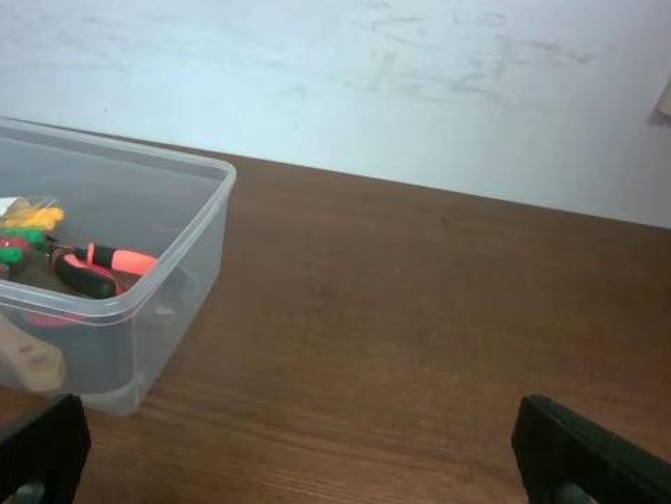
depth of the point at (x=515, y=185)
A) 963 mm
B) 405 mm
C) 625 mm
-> C
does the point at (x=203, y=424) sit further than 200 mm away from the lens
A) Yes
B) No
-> A
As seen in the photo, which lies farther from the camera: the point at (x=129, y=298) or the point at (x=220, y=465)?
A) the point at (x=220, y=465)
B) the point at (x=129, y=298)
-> A
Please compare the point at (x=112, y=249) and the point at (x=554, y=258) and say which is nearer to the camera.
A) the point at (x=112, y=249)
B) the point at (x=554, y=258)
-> A
